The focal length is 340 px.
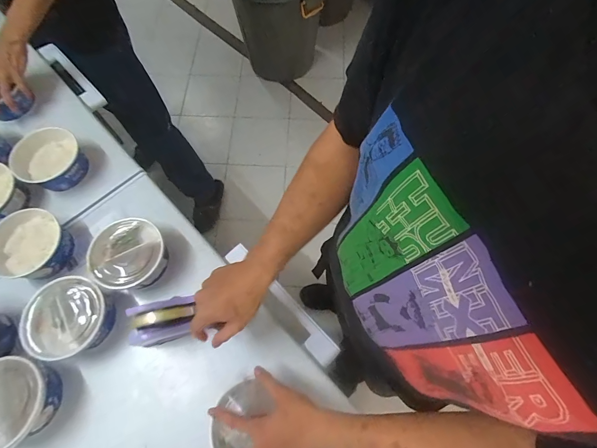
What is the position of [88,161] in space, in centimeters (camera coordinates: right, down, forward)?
(-46.7, -14.0, 74.0)

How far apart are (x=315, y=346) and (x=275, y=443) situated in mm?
189

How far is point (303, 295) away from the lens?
151.3 centimetres

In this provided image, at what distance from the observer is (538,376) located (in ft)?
0.62

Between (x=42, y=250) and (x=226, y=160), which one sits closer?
(x=42, y=250)

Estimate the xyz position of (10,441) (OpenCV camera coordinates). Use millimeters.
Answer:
(-399, 299, 484)

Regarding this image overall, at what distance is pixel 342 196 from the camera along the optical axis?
0.44m

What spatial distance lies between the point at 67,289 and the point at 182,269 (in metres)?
0.19

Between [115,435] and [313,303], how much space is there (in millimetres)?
970

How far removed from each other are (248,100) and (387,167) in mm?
1678

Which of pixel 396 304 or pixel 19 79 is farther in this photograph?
pixel 19 79

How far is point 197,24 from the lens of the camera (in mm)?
1974

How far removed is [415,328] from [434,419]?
0.523ft

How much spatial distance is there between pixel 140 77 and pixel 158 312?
962 mm

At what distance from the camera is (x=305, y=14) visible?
4.685 feet

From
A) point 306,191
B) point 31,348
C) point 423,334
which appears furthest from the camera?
point 31,348

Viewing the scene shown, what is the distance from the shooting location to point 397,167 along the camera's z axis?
24.2cm

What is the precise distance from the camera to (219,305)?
1.520 ft

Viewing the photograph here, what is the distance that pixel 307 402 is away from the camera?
0.46 m

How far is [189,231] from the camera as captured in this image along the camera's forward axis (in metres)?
0.70

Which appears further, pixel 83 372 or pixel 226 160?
pixel 226 160

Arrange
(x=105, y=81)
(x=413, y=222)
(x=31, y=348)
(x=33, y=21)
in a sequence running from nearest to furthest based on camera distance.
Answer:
(x=413, y=222) → (x=31, y=348) → (x=33, y=21) → (x=105, y=81)

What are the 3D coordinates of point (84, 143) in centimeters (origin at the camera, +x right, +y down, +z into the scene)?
(-48.7, -18.5, 75.7)
